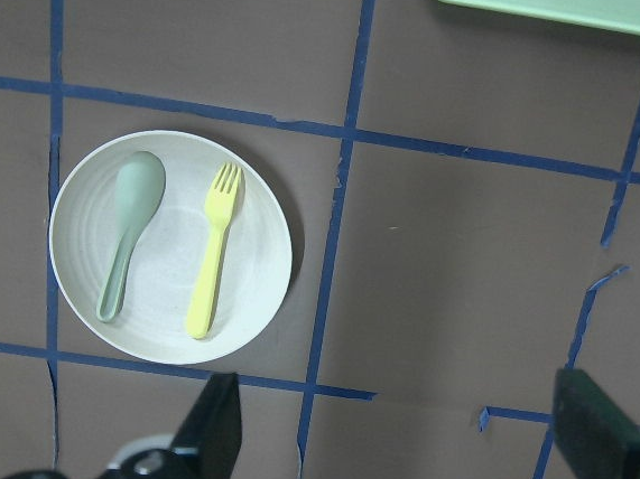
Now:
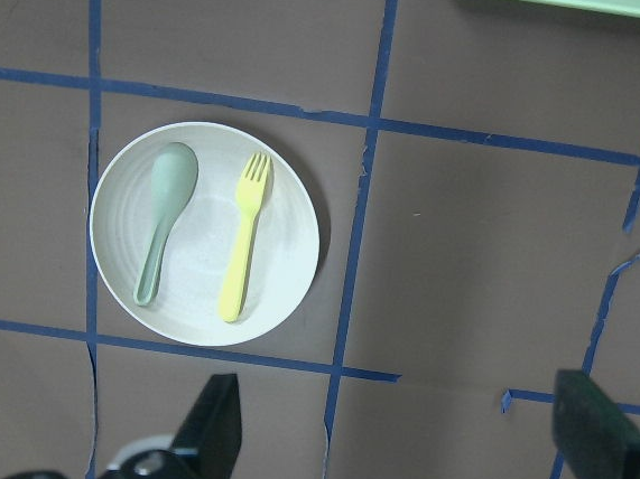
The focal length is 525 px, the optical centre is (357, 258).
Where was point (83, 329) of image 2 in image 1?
[43, 346]
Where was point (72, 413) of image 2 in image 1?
[30, 434]
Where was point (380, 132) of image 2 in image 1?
[355, 143]
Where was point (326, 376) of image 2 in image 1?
[299, 394]
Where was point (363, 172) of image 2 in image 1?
[338, 184]
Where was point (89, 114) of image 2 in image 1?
[50, 121]
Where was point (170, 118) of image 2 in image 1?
[137, 125]
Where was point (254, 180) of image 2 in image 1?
[225, 192]
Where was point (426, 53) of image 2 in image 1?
[403, 63]
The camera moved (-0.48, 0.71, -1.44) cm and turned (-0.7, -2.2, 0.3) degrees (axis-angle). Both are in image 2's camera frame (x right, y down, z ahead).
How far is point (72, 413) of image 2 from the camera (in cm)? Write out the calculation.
Match in image 1: (30, 434)
Lens distortion: small
Corrected for the turn = (30, 434) rotated by (0.7, 2.2, -0.3) degrees = (59, 425)
Shift in x = 59 - 72 = -13 px
Pixels from centre = 59 - 357 = -298 px
Depth = (focal length * move right - pixels from centre * move ahead) / shift = (525 * (-0.48) - (-298) * (-1.44)) / (-13) = (-252 - 429.12) / (-13) = -681.12 / (-13) = 52.4 cm
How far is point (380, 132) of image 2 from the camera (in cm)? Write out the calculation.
Match in image 1: (355, 143)
Lens distortion: small
Corrected for the turn = (355, 143) rotated by (0.7, 2.2, -0.3) degrees = (375, 136)
Shift in x = 375 - 380 = -5 px, too small to triangulate
Estimated depth: about 45.0 cm
